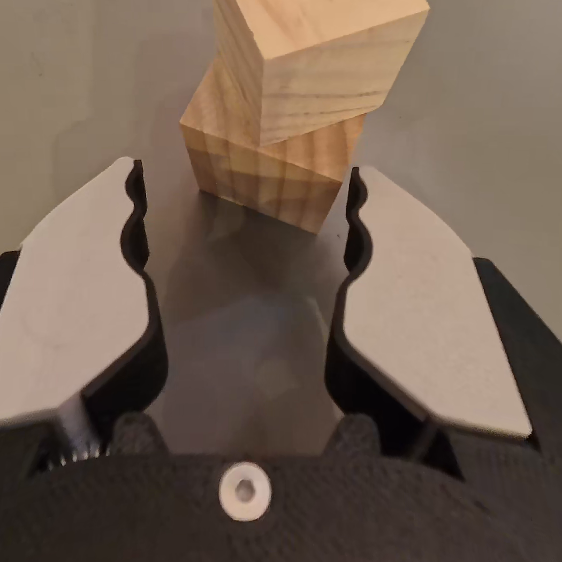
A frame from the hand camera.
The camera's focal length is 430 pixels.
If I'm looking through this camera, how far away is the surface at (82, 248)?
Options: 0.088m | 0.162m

0.088m

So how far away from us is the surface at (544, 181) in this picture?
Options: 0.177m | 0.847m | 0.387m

0.177m

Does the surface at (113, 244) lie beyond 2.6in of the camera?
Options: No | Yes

Yes

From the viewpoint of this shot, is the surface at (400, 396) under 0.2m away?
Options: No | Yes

Yes

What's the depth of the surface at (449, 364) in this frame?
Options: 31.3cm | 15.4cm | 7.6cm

7.6cm

